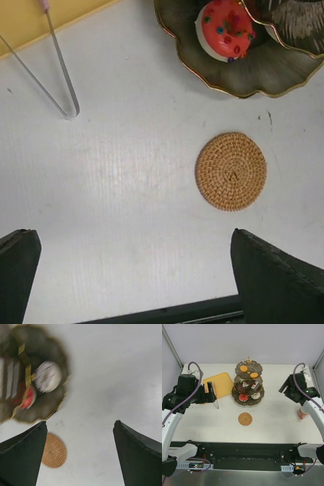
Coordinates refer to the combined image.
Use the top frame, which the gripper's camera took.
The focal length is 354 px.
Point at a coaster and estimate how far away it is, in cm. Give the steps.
Location: (231, 170)
Opposite edges: (204, 198), (256, 145)
Apparent size = √((256 − 204)² + (198 − 145)²) = 74 px
Actual size ≈ 9.8 cm
Distance = focal length × actual size / apparent size = 354 × 9.8 / 74 = 46.9 cm
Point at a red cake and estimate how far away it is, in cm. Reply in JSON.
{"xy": [226, 28], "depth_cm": 38.4}
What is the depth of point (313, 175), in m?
0.484
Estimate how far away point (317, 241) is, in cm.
49.8
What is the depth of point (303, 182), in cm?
48.1
